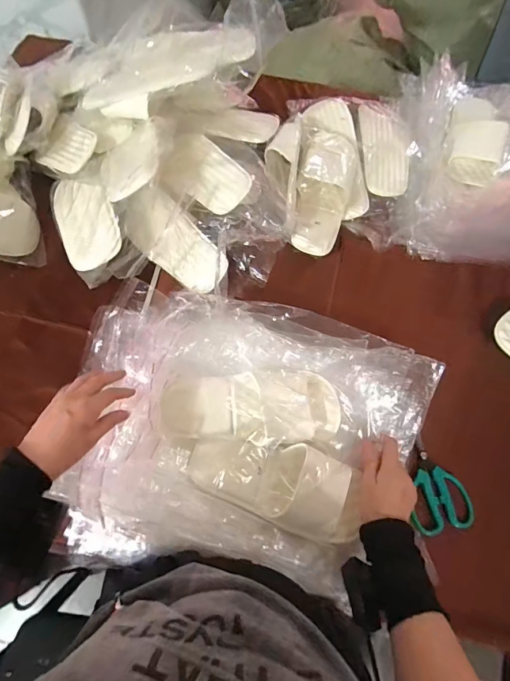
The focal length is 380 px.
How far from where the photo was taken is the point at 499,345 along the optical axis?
615 mm

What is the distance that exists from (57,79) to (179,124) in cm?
28.9

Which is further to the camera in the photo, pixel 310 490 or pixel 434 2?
pixel 434 2

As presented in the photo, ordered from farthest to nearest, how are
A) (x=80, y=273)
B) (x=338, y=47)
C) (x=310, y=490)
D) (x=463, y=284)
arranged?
(x=338, y=47)
(x=463, y=284)
(x=80, y=273)
(x=310, y=490)

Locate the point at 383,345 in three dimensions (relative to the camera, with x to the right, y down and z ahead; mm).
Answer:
(189, 8, 556)

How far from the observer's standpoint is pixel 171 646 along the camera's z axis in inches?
10.00

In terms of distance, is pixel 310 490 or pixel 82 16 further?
pixel 82 16

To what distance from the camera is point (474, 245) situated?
2.230ft

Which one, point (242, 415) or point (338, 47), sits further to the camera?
point (338, 47)

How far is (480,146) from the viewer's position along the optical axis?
0.736m

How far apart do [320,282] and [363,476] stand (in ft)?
1.153

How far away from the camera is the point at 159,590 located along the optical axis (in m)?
0.369

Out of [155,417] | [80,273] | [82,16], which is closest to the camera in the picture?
[155,417]

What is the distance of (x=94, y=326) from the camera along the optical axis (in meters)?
0.550

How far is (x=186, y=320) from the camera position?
1.830 feet

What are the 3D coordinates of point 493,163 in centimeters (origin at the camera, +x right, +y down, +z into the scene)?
(46.7, -34.7, 74.1)

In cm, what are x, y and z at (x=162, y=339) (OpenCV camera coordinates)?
(-13.5, -0.1, 55.3)

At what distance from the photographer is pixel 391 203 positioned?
0.666 meters

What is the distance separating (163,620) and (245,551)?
197mm

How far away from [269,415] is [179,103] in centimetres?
61.1

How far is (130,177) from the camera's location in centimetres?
52.5

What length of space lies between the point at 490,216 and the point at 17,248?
82.3cm

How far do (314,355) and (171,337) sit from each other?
8.34 inches
